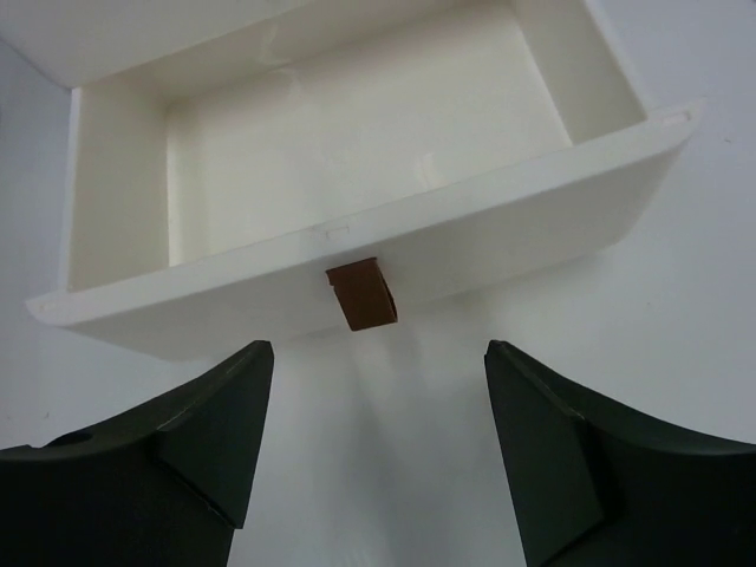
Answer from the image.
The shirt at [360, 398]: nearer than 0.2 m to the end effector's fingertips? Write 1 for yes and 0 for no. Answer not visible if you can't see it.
not visible
Locate the drawer and estimate the distance from the camera (m). Answer not visible if you can't see it.
[533, 220], 0.18 m
